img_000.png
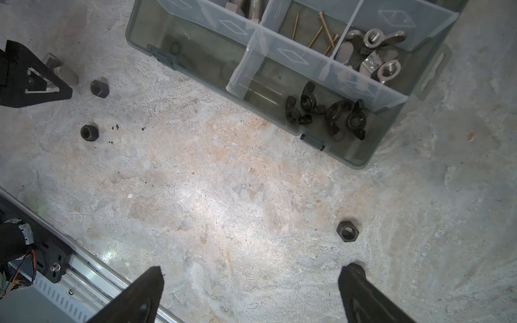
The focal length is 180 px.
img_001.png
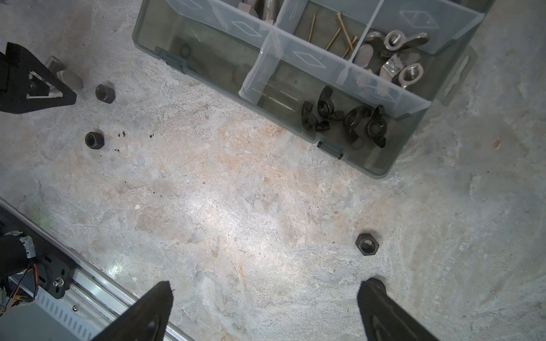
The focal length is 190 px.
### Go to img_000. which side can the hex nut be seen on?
right

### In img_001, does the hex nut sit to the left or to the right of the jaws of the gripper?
right

